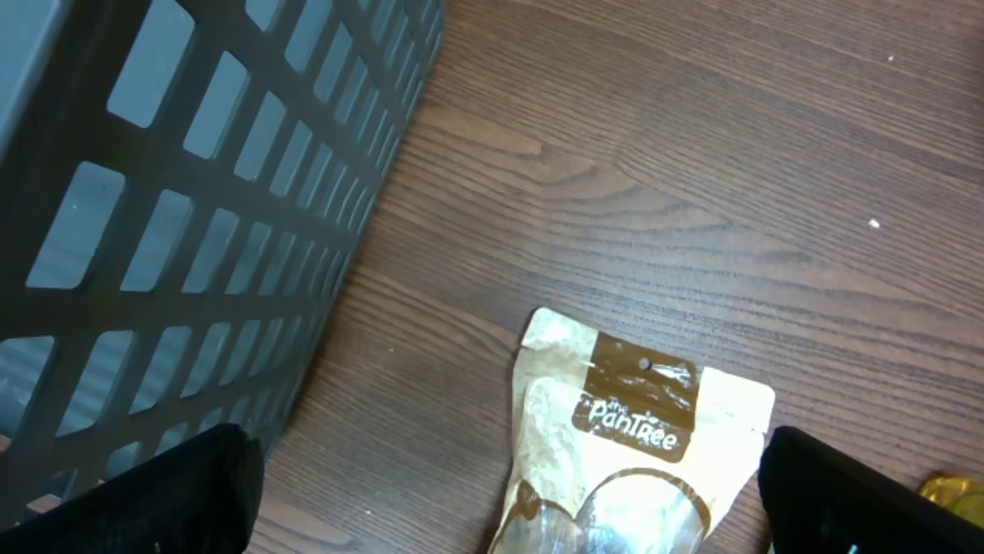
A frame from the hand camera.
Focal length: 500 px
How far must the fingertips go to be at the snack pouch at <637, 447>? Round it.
The gap is 0.23 meters.

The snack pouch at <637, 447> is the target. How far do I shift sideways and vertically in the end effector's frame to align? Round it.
You'd move 0.09 meters right and 0.15 meters down.

